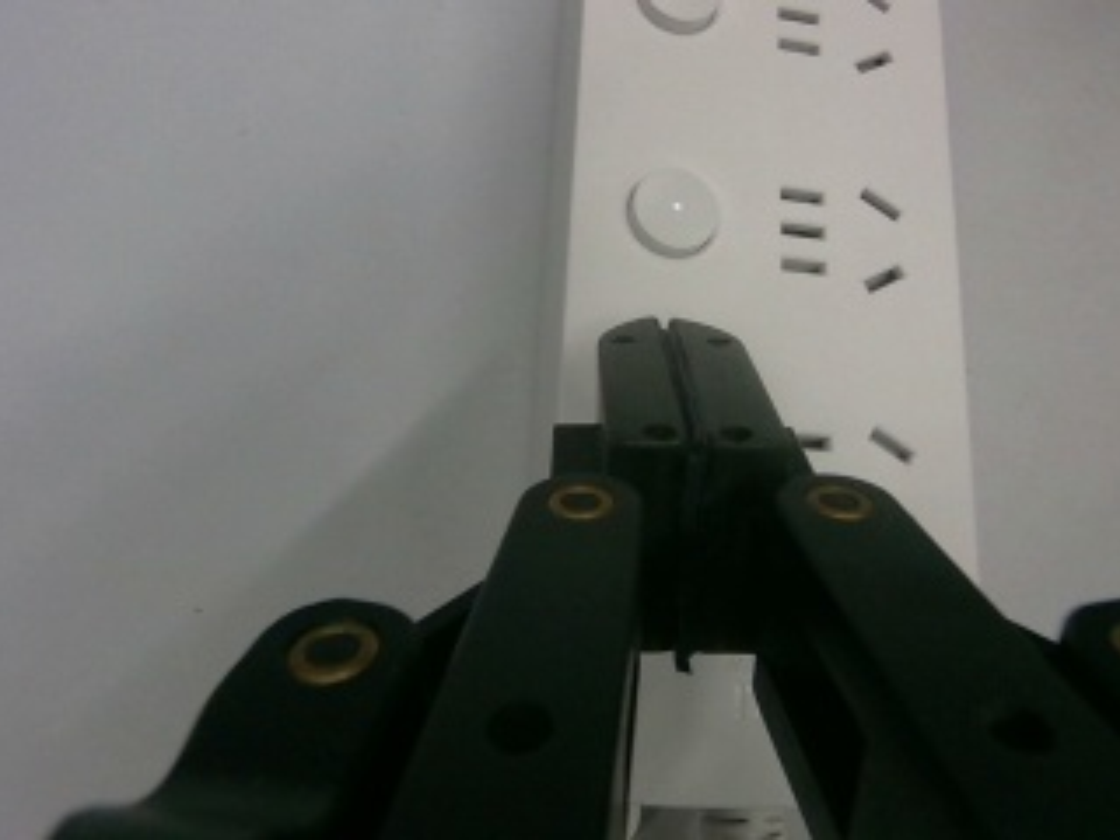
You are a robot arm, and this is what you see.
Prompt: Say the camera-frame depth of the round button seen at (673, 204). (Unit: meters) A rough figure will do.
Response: Roughly 0.12 meters from the viewpoint.

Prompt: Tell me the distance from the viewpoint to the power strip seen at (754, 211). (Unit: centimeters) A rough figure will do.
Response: I'd estimate 13 centimeters.

